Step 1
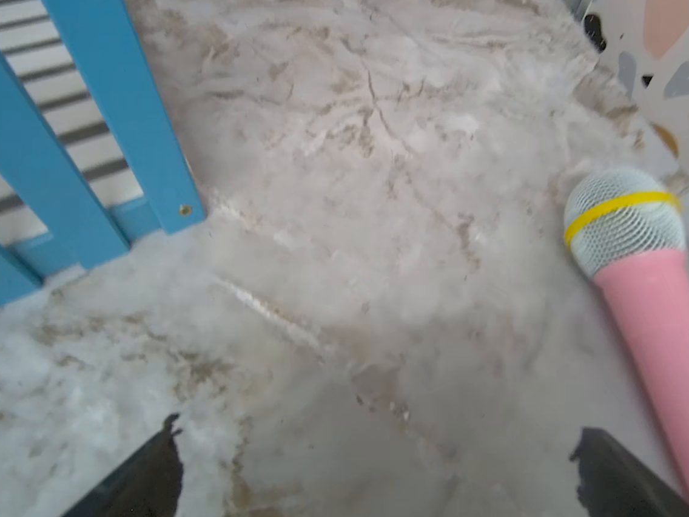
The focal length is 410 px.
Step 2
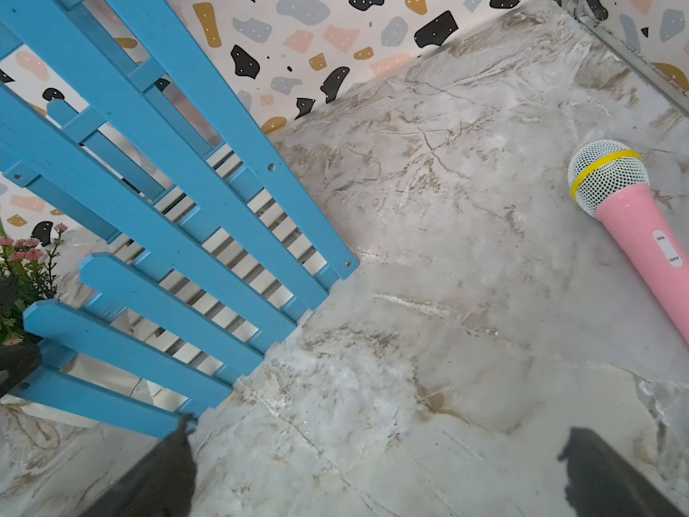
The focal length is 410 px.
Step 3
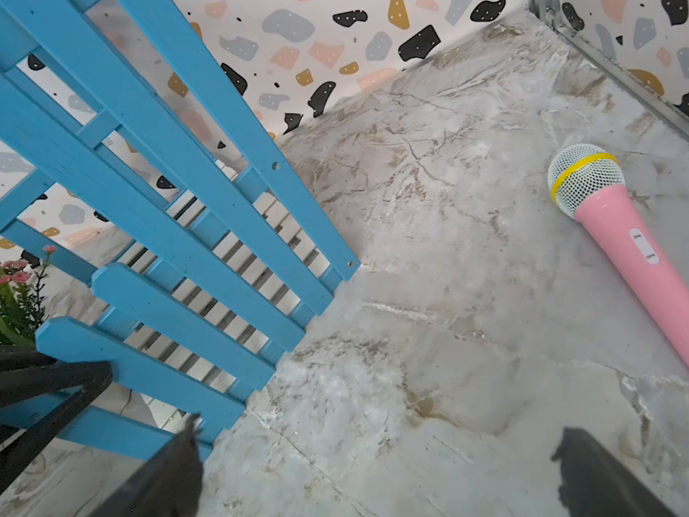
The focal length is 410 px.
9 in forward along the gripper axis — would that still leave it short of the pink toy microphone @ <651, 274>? no
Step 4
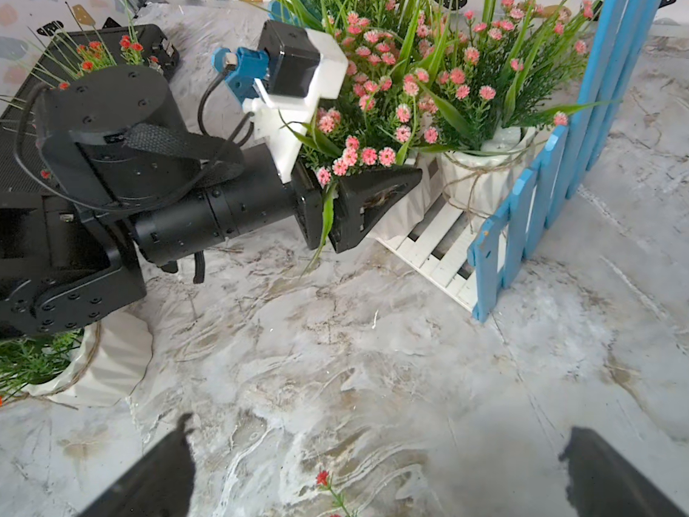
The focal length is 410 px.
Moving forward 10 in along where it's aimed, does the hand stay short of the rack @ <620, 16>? no
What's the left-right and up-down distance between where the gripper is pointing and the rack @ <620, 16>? 5.0 in to the right, then 3.2 in up
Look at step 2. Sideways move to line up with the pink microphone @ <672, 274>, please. 7.0 in to the right
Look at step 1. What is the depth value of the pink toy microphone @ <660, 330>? 6.7 in
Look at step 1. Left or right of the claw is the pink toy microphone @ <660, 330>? right
